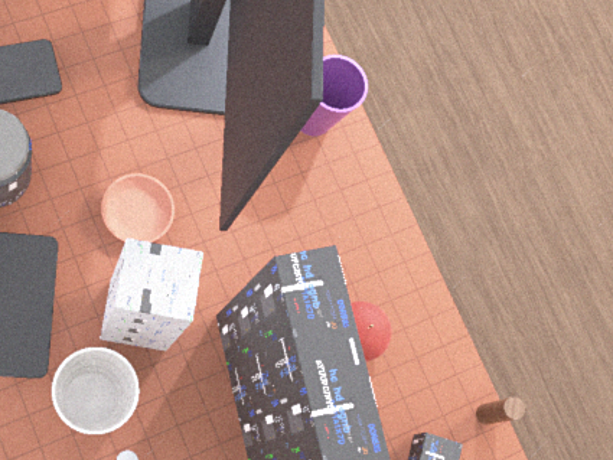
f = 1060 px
> Let me know the depth of the spot at pixel <152, 146>. I need it in inches.
roughly 47.7 in
> Let me know the depth of the cylinder seen at <501, 411>. I need it in inches.
roughly 46.0 in
> Let me know the depth of the spot at pixel <447, 456>. I need it in inches.
roughly 45.9 in
> Let me know the depth of the spot at pixel <41, 94>. I need it in inches.
roughly 46.7 in
> Let me know the depth of the spot at pixel <91, 377>. I need it in inches.
roughly 44.3 in
